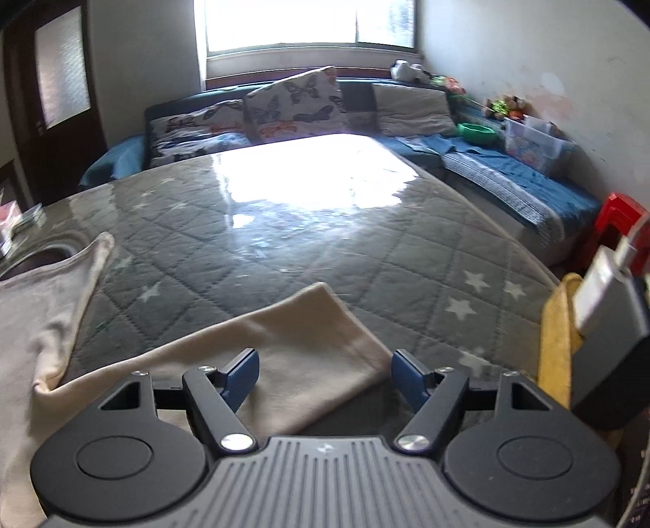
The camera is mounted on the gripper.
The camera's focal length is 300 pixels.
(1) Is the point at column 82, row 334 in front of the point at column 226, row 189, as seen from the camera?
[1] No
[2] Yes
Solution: [2] Yes
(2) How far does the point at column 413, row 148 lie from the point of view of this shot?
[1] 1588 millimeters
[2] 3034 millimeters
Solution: [1] 1588 millimeters
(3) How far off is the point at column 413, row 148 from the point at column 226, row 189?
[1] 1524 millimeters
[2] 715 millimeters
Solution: [1] 1524 millimeters
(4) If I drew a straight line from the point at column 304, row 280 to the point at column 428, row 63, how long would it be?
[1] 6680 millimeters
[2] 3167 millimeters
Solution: [2] 3167 millimeters
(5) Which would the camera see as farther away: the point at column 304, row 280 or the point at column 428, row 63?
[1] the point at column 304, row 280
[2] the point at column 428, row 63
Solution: [2] the point at column 428, row 63
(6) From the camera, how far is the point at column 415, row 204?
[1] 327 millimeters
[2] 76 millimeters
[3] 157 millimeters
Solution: [1] 327 millimeters
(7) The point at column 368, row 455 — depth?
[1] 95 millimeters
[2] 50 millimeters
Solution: [2] 50 millimeters
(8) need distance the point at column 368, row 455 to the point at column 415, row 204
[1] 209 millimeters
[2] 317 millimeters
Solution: [2] 317 millimeters
